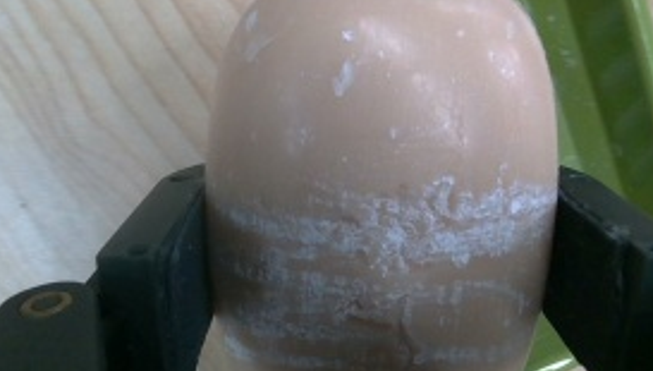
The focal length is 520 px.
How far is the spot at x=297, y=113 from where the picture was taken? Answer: 7.4 cm.
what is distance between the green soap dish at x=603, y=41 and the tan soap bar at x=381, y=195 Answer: 10.2 cm.
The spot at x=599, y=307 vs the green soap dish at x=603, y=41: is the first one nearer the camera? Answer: Yes.
